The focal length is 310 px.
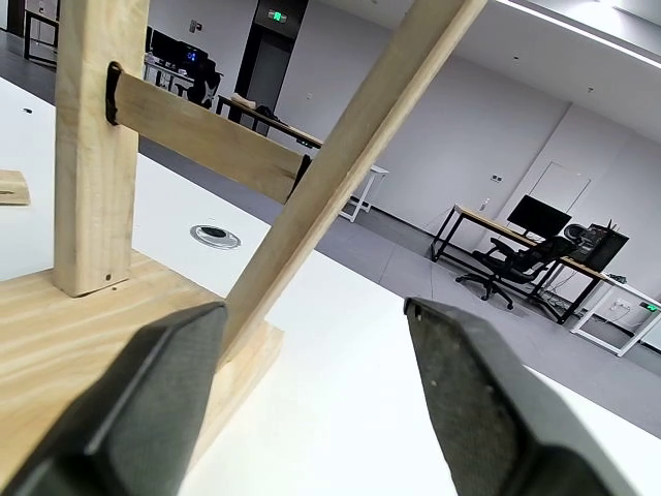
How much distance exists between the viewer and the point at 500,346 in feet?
0.221

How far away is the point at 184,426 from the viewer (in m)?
0.073

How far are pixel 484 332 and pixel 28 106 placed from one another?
73.3 centimetres

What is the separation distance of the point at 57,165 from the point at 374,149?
156 mm

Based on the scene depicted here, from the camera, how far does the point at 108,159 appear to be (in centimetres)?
16.1

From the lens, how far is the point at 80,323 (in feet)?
0.532

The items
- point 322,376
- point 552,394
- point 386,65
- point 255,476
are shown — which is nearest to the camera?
point 552,394

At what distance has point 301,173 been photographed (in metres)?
0.141

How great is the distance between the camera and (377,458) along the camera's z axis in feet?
0.649

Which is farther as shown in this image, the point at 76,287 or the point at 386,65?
the point at 76,287

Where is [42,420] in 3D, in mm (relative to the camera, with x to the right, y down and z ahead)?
(-103, 53, 113)

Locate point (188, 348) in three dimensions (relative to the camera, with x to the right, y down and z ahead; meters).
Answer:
(-0.032, 0.018, 0.074)

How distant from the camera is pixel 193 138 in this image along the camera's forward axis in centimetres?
15.0

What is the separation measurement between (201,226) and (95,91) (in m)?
0.244

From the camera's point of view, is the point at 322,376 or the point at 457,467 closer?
the point at 457,467

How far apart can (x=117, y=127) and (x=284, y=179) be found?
0.093 meters

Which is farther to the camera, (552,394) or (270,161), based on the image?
(270,161)

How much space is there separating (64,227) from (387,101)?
6.77 inches

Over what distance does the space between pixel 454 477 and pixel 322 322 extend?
0.232 meters

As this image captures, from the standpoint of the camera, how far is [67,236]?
16.5cm

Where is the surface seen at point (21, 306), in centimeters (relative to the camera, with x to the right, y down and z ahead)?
(-15.4, 1.6, 15.7)

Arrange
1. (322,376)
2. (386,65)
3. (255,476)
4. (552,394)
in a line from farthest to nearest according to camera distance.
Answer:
(322,376)
(255,476)
(386,65)
(552,394)

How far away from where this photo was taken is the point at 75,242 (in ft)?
0.542
